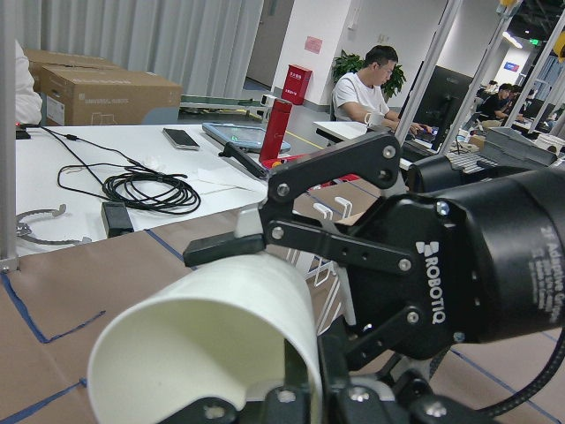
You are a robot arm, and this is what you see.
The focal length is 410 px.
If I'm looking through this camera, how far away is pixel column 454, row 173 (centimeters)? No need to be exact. 22 centimetres
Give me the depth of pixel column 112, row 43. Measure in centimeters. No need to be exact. 340 centimetres
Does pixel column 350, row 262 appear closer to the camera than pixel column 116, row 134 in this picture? yep
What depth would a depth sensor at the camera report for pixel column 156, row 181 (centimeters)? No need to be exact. 105 centimetres
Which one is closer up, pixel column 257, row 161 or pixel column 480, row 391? pixel column 480, row 391
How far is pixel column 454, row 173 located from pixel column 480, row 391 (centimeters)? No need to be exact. 51 centimetres
